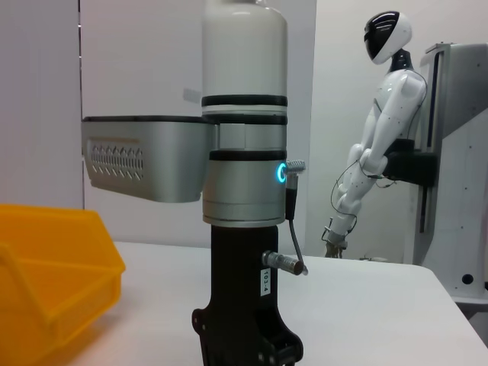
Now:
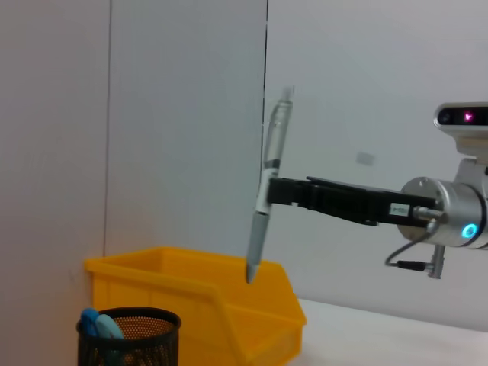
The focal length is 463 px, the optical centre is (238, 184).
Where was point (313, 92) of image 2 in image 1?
[134, 21]
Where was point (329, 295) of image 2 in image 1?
[161, 236]
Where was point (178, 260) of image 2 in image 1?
out of view
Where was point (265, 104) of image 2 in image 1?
[80, 32]
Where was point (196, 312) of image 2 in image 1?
out of view
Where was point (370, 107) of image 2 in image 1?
[193, 41]
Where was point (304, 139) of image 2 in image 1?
[127, 73]
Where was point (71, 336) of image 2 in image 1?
out of view
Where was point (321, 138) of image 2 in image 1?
[145, 73]
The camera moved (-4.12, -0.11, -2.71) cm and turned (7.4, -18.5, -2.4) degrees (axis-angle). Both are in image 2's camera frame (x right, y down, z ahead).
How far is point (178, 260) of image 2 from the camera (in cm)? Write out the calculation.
Same point in image 1: out of view, so can't triangulate
Estimated depth ≈ 63.0 cm
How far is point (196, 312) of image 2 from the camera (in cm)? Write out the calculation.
Same point in image 1: out of view, so can't triangulate
Estimated depth ≈ 46.0 cm
